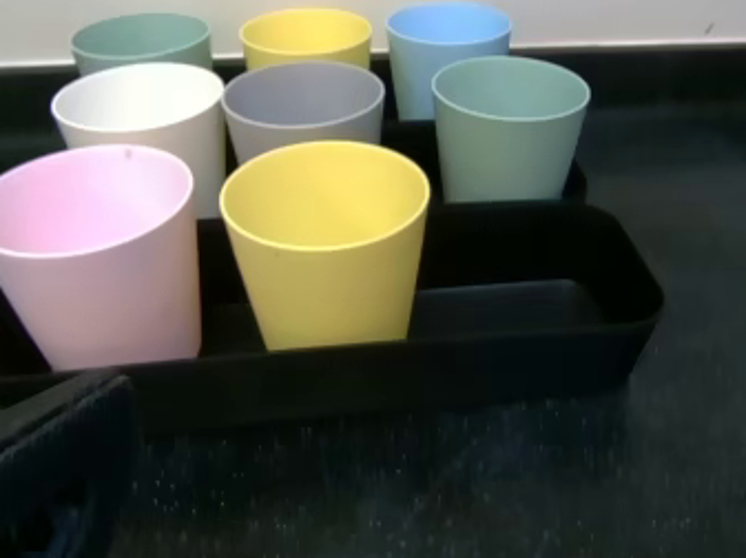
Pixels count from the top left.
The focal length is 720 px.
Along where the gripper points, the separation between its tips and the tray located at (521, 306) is 0.218 metres.
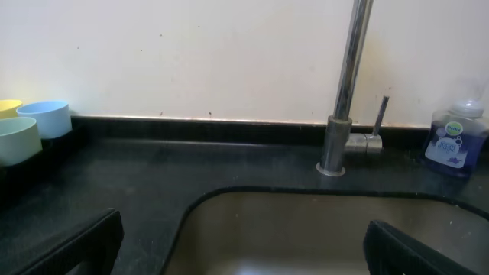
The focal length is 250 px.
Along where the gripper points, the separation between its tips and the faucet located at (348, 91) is 0.294 metres.
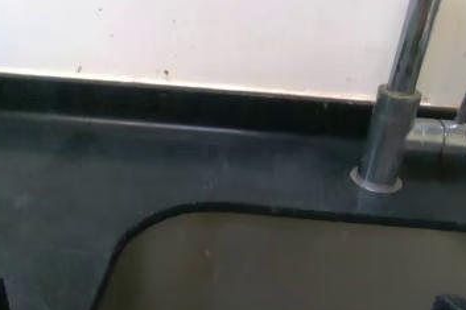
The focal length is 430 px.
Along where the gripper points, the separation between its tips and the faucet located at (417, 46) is 0.289 metres.
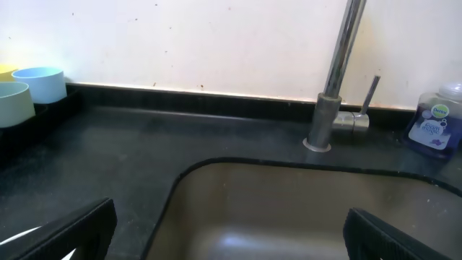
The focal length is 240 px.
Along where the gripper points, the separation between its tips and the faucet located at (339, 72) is 0.289 metres.
